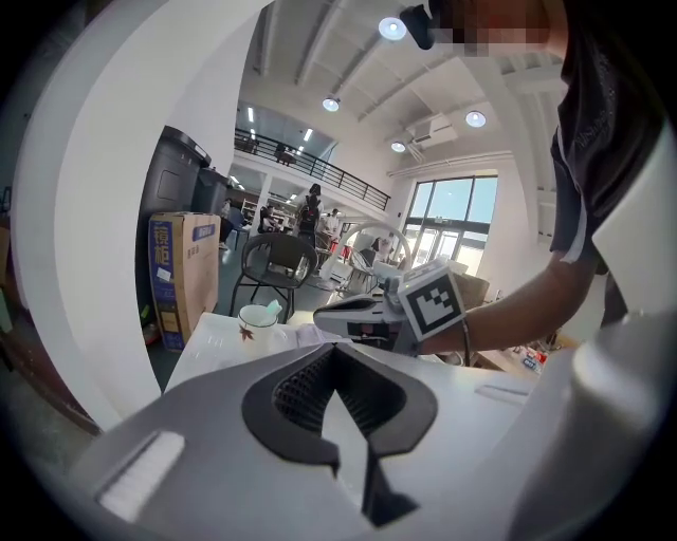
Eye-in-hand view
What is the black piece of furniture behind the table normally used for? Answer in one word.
Sitting

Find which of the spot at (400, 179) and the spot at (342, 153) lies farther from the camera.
The spot at (400, 179).

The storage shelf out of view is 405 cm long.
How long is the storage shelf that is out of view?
405 cm

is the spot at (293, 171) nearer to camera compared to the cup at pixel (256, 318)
No.

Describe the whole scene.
A gripper's dark jaws are in the foreground, facing a white table in a large, bright indoor space. A person in a dark short-sleeved top is at the right, with a device carrying a black-and-white square marker at their hand. Behind are a black chair, a tall cardboard box, a railed upper level and large windows.

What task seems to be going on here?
Handling tabletop items with hand-held grippers

